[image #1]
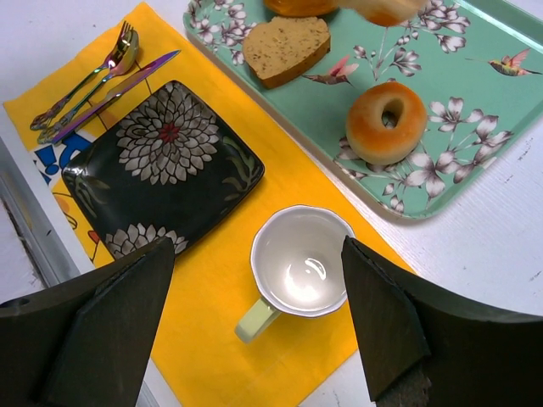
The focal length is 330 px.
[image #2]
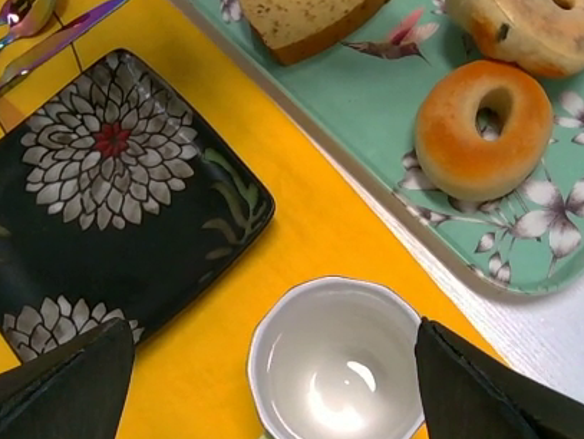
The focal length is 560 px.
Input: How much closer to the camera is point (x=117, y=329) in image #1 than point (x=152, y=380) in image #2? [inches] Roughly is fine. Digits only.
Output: 10
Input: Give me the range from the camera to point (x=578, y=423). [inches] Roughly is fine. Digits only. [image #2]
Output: 3
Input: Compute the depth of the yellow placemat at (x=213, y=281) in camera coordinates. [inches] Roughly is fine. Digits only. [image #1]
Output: 14
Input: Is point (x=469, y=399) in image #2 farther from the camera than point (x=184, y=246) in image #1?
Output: no
